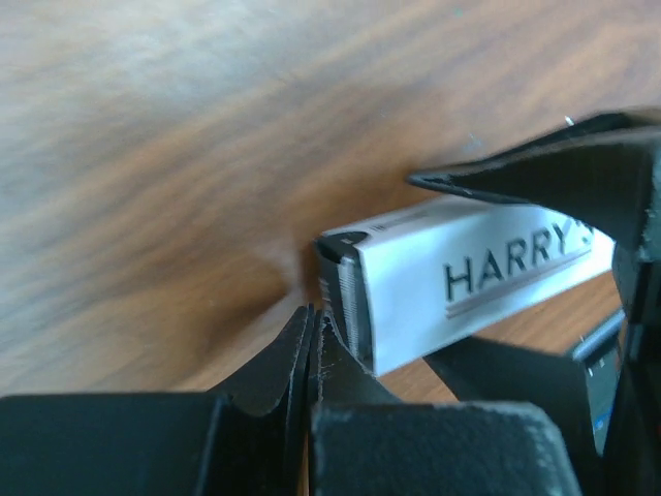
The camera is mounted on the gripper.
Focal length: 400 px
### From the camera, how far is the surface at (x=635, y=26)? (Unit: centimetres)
22.3 centimetres.

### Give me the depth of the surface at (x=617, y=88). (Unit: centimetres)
23.1 centimetres.

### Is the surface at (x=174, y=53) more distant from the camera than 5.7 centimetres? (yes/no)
Yes.

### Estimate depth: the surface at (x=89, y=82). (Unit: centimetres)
12.0 centimetres.

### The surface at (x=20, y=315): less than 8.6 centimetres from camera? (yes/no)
No.

